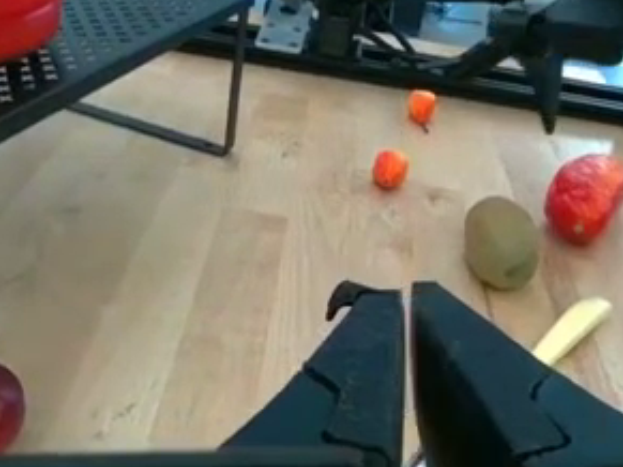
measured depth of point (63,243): 18.0 inches
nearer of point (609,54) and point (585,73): point (609,54)
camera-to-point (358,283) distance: 18.2 inches
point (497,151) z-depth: 26.1 inches
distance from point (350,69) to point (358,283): 14.3 inches
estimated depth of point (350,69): 29.7 inches
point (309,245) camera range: 19.4 inches
